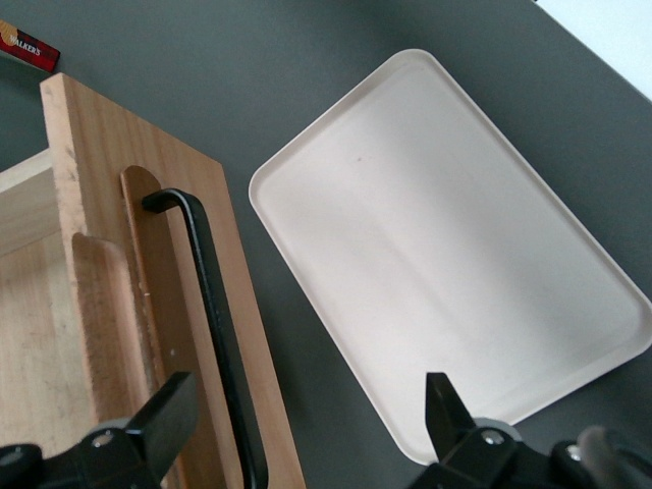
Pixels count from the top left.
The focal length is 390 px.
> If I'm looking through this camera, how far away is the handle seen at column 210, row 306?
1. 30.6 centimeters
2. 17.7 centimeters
2
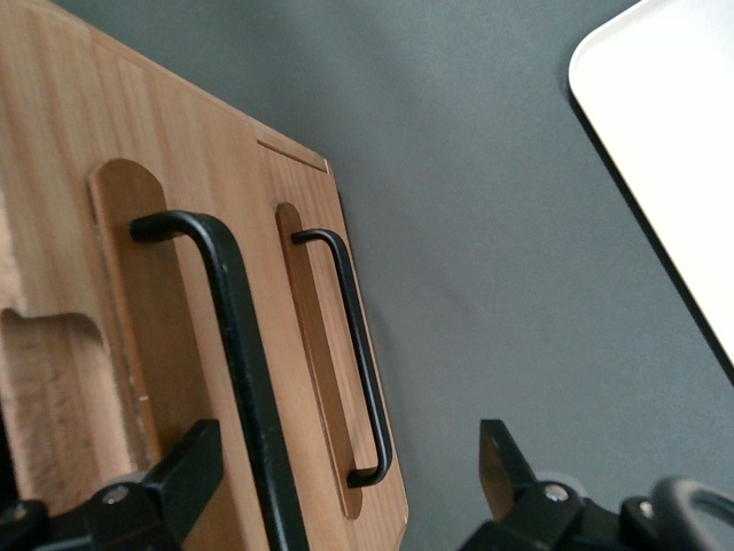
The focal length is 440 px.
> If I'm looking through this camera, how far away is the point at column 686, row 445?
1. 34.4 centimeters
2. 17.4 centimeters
1
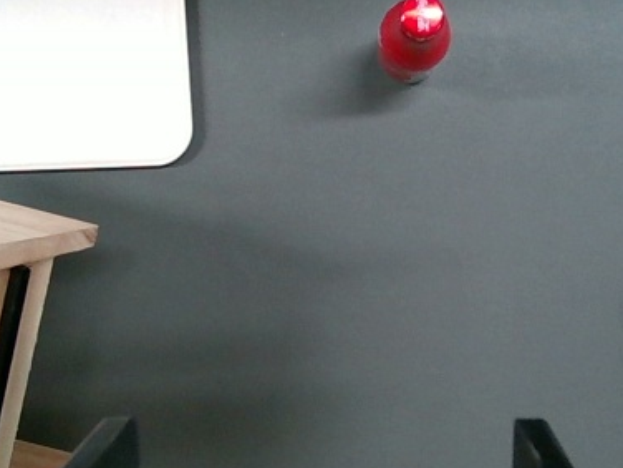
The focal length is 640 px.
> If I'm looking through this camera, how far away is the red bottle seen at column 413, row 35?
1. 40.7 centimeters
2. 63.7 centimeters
1
